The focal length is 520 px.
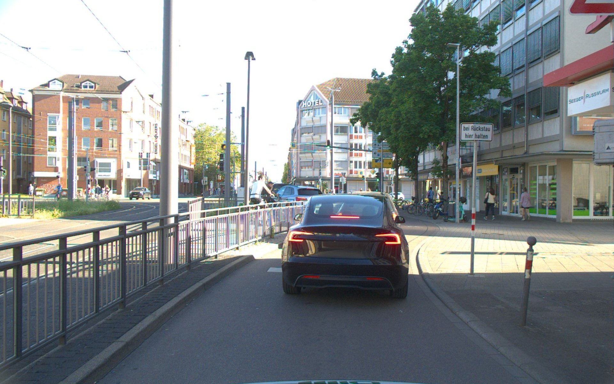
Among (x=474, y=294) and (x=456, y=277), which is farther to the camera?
(x=456, y=277)

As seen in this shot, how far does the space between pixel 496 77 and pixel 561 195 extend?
6668 mm

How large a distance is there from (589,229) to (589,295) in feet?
53.2

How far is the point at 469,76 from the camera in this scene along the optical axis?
29389mm

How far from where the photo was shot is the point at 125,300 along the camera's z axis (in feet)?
19.2

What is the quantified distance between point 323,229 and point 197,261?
3.12 metres

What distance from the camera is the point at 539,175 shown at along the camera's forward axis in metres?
28.2

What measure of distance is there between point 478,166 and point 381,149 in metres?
17.1

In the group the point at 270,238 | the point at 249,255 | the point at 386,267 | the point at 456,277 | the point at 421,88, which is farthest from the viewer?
the point at 421,88

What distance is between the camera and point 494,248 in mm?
13966

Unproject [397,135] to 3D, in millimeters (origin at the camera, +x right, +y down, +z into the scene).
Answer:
(5008, -2959, 30316)

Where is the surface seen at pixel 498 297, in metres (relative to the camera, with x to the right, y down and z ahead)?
(2.66, 1.48, 7.37)

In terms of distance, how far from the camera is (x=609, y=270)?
9778mm

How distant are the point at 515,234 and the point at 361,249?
45.9ft

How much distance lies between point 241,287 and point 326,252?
5.98ft

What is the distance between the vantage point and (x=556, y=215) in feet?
85.8

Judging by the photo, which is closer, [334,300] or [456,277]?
[334,300]

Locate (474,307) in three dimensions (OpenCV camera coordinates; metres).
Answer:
(2.14, 1.49, 6.80)

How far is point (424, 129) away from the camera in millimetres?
27411

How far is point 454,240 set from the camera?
15.9m

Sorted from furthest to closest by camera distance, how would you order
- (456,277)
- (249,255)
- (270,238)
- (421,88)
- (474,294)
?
(421,88) > (270,238) > (249,255) > (456,277) > (474,294)

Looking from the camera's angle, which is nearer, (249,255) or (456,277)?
(456,277)

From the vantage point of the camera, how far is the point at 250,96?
42.2 ft
